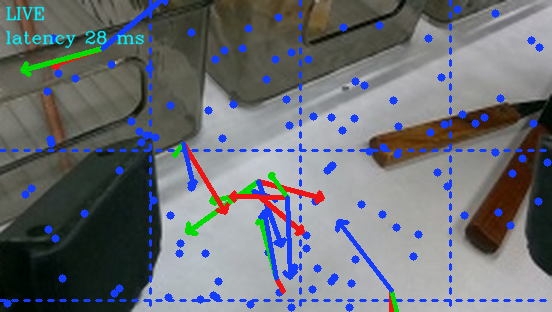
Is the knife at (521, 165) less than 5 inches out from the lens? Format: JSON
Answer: {"value": false}
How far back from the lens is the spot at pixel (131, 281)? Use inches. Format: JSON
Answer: {"value_in": 3.4}
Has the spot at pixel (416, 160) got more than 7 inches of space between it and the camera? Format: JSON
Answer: {"value": true}
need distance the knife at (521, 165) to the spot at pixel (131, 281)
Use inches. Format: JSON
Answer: {"value_in": 8.8}
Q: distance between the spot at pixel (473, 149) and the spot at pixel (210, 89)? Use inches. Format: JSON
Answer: {"value_in": 5.9}
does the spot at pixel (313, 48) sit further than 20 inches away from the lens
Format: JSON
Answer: {"value": false}
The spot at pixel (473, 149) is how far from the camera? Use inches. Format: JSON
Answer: {"value_in": 10.6}
